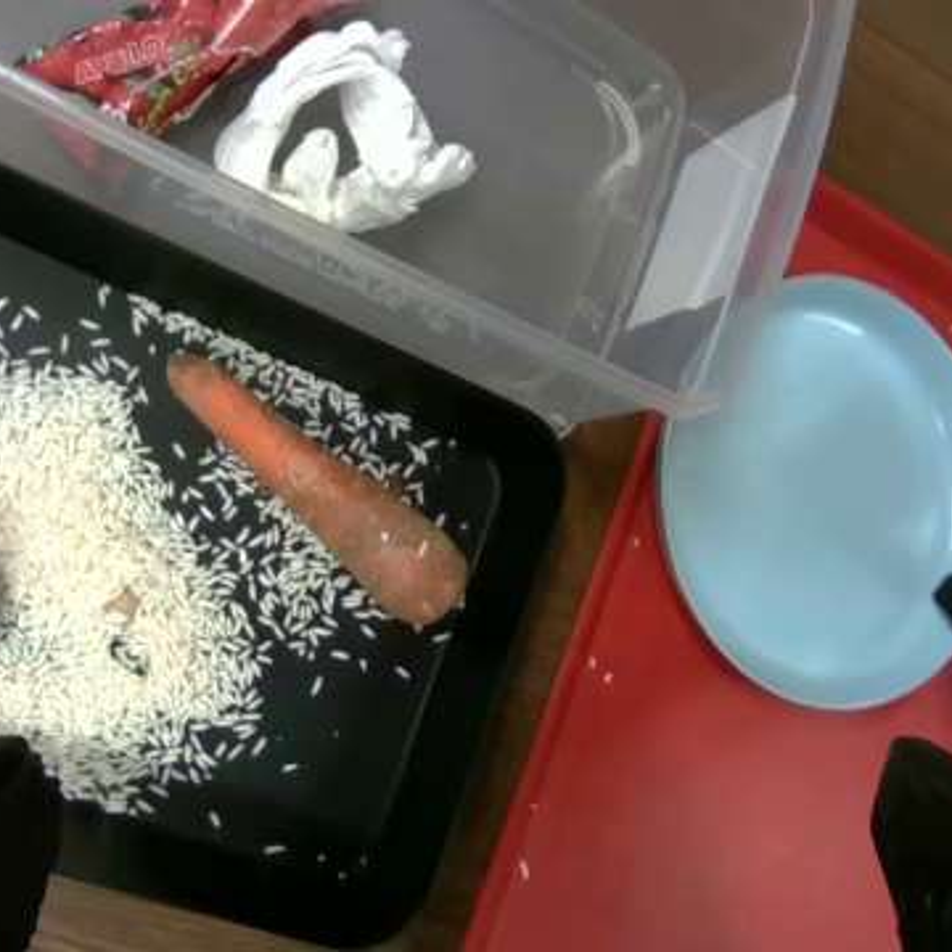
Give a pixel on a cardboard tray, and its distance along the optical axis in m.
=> I can't spot any cardboard tray.
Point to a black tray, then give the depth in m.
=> (506,572), 0.320 m
